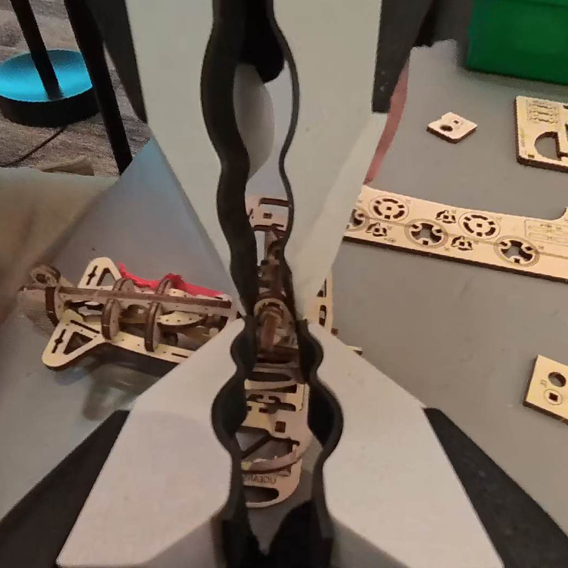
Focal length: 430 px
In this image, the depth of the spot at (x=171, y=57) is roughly 12.6 cm.
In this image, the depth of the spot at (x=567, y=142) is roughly 33.7 cm.
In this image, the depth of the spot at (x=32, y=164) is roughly 145.8 cm.
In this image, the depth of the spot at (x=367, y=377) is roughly 10.3 cm.
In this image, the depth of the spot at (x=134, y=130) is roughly 161.9 cm.
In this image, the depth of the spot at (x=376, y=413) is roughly 9.0 cm.
